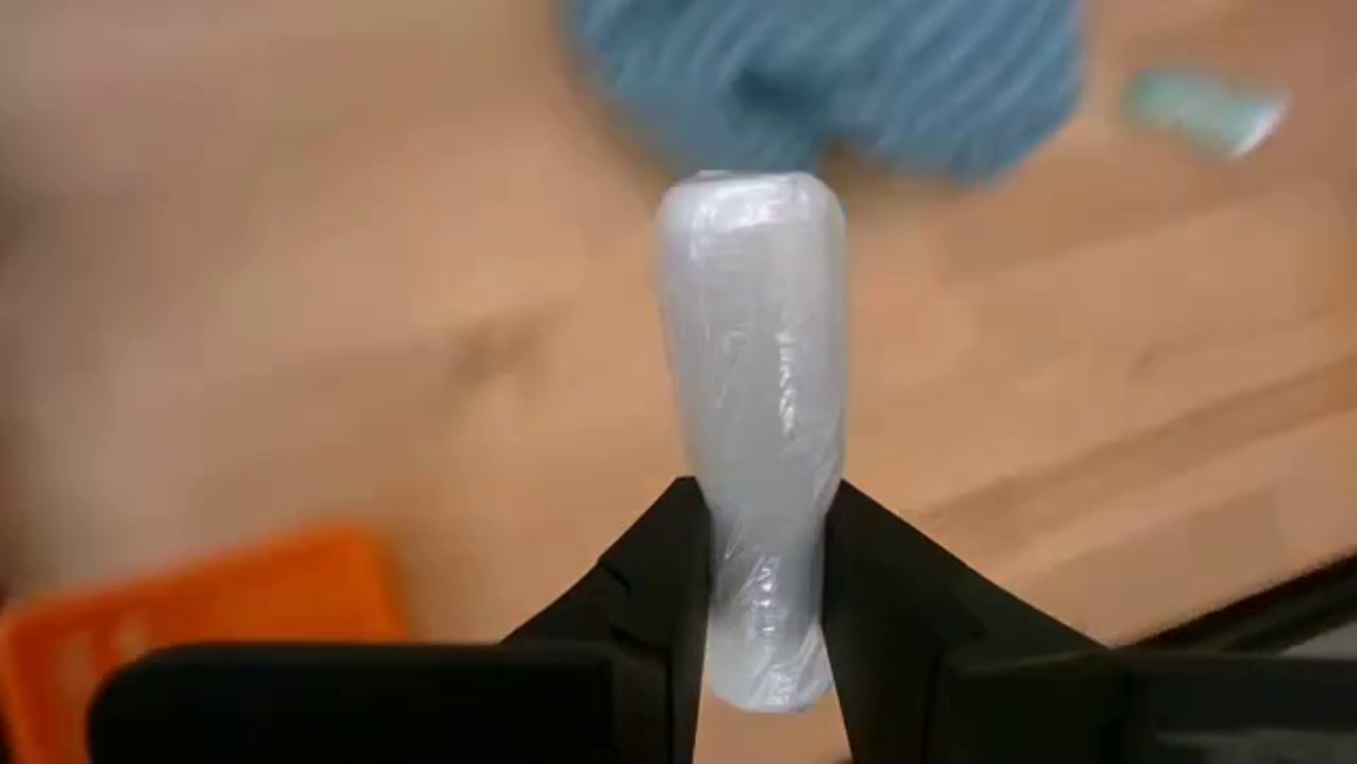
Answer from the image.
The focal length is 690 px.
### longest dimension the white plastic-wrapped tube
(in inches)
Approximately 3.1 inches.

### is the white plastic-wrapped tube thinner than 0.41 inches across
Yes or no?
No.

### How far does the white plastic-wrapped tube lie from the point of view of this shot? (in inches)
Approximately 3.6 inches.

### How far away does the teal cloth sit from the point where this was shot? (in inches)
Approximately 10.9 inches.

